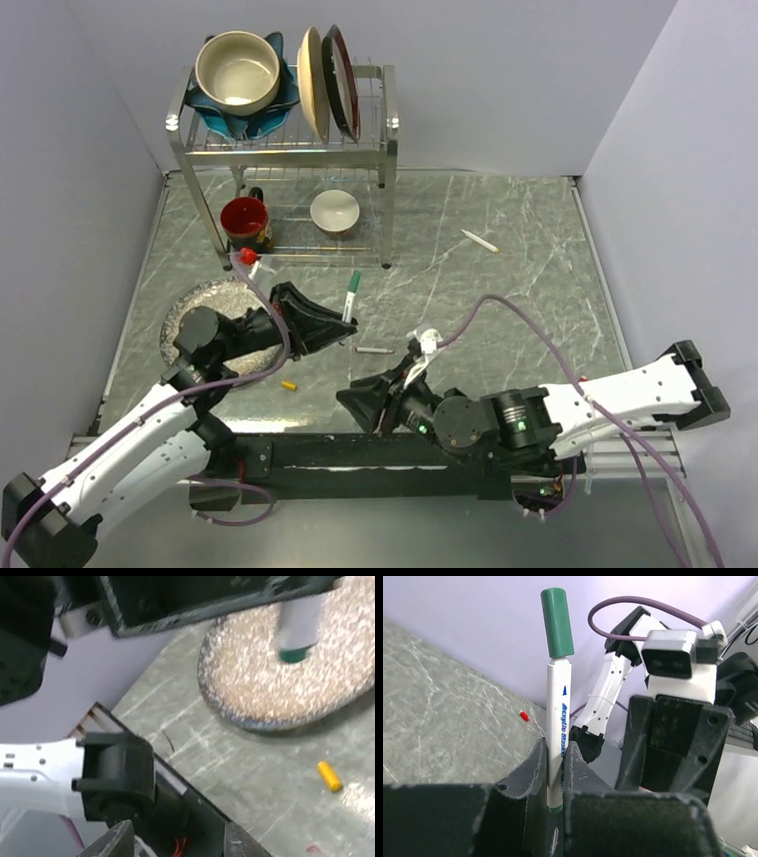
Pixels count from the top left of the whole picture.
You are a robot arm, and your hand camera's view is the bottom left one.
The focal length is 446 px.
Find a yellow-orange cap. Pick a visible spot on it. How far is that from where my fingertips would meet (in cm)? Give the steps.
Where the fingertips would meet: at (177, 835), depth ≈ 14.9 cm
Yellow-orange cap: at (329, 776), depth ≈ 43.3 cm
Forward = object depth − fingertip depth = 43.3 − 14.9 = 28.4 cm
Right of the fingertips ≈ 13.8 cm
Down from the fingertips ≈ -2.2 cm
Straight-line distance = √(forward² + right² + down²) = √(28.4² + 13.8² + (-2.2)²) = 31.7 cm
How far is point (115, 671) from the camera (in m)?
0.709
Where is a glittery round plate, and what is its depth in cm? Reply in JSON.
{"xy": [354, 613], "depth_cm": 50.6}
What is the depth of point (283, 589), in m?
0.116
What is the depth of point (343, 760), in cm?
44.1
